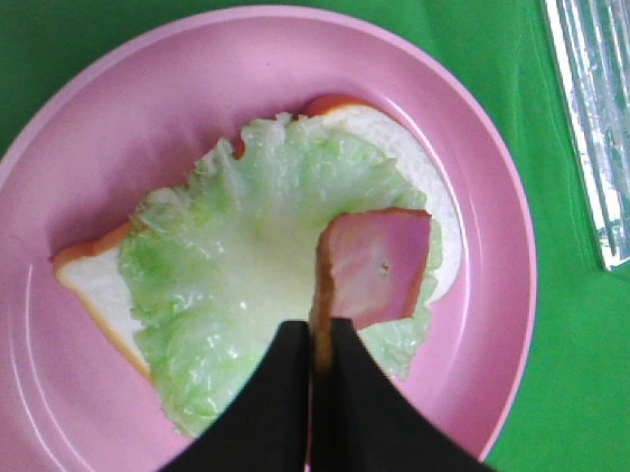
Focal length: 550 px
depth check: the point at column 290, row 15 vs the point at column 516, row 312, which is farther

the point at column 516, row 312

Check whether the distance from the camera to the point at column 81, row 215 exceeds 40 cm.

No

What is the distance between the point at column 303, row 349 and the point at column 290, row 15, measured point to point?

They're about 11.5 cm apart.

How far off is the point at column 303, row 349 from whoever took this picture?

Roughly 10.3 cm.

